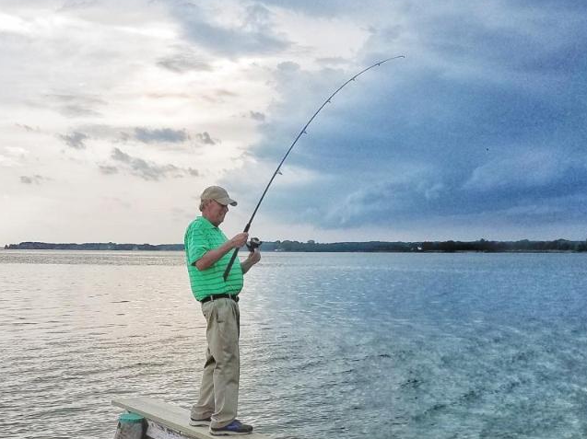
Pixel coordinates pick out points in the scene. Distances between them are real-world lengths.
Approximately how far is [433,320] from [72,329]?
619 inches

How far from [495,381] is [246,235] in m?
14.2

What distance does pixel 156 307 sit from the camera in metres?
41.6

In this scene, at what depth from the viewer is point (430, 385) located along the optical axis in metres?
18.4

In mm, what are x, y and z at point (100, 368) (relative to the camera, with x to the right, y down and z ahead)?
(-4872, 3785, 19416)

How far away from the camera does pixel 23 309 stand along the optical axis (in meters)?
37.9

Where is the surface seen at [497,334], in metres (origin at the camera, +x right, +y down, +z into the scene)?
(7.68, 4.41, 30.15)

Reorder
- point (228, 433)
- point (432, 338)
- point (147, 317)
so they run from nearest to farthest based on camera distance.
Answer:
point (228, 433)
point (432, 338)
point (147, 317)

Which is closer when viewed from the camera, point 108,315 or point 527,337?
point 527,337

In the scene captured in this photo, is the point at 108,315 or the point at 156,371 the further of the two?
the point at 108,315

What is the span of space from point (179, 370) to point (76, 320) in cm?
1444

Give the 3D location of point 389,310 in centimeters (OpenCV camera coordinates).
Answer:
(480, 465, 3989)

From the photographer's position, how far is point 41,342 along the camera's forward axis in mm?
24534

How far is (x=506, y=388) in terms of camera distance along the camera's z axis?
60.0 feet

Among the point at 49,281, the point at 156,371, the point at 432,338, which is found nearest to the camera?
the point at 156,371

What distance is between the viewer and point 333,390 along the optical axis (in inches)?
680

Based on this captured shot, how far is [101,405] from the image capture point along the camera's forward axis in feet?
49.1

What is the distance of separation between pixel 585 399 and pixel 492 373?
3.64m

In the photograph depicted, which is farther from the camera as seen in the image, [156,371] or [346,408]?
[156,371]

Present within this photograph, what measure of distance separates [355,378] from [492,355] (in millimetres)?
6938

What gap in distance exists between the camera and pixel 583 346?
26.9 meters

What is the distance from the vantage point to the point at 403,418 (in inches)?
581

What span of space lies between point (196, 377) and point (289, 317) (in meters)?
16.6
